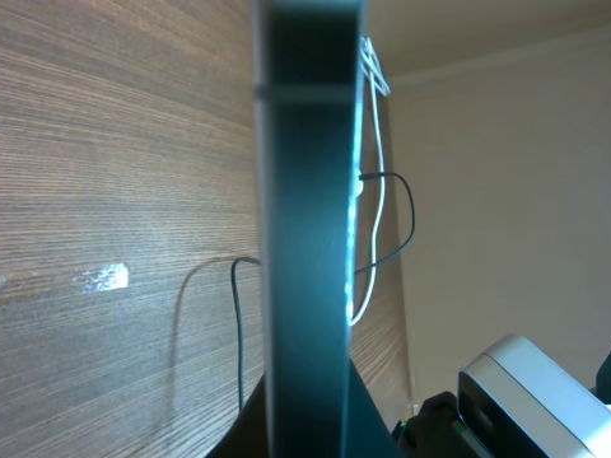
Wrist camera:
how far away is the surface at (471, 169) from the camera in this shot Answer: ~34.3in
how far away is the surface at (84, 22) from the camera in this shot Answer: ~12.0in
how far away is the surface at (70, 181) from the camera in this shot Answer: ~11.2in
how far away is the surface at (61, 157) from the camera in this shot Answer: ~11.1in
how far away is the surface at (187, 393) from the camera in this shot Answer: ~14.3in
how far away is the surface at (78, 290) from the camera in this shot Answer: ~11.2in
